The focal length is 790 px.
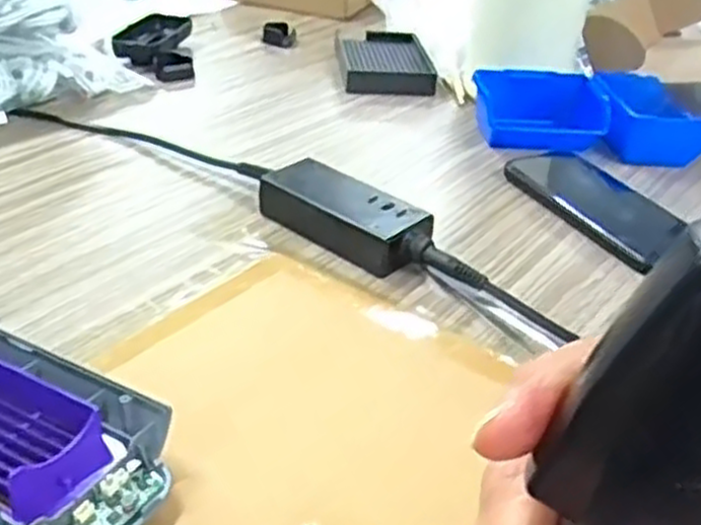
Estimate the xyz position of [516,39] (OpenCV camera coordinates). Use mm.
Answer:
(159, -214, 755)

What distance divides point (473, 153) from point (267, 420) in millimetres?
378

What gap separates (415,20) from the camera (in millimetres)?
955

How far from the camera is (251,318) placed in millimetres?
452

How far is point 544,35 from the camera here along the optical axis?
75.8 centimetres

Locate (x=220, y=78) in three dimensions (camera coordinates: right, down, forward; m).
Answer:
(-0.132, -0.188, 0.807)

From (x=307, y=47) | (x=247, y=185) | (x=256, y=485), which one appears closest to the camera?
(x=256, y=485)

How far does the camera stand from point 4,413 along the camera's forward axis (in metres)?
0.356

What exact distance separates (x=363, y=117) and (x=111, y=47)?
285 mm

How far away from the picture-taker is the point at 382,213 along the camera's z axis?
20.49 inches

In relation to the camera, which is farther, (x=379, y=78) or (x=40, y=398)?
(x=379, y=78)

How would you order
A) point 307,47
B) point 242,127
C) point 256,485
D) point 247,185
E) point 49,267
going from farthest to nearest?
1. point 307,47
2. point 242,127
3. point 247,185
4. point 49,267
5. point 256,485

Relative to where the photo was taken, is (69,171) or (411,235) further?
(69,171)

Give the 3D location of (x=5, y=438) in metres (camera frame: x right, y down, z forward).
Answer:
(-0.149, 0.076, 0.343)

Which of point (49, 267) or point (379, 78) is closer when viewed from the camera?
point (49, 267)

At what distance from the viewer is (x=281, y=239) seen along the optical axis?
0.533m

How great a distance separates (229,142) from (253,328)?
1.025 feet

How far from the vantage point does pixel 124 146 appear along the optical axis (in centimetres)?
64.9

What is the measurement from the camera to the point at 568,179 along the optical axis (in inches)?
27.07

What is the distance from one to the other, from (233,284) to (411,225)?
12.2cm

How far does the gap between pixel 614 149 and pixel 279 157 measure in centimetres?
29.9

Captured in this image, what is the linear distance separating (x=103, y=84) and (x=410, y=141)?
28.9cm

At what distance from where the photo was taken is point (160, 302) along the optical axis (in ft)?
1.530
